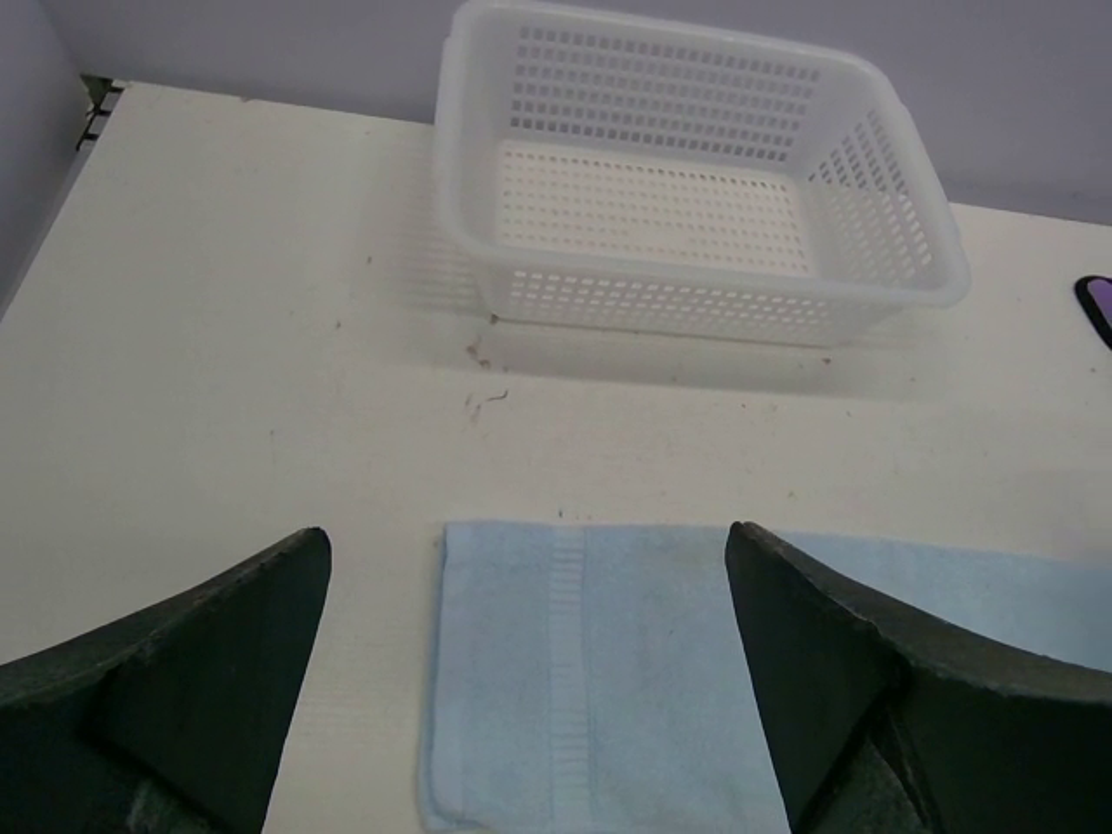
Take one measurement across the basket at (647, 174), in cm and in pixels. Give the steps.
Physical size ≈ 34.9 cm
Edge pixels: (434, 153), (943, 198)
Size in the image = √((943 - 434)² + (198 - 153)²) = 511 px
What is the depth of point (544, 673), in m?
0.367
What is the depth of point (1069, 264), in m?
0.628
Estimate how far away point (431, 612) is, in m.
0.376
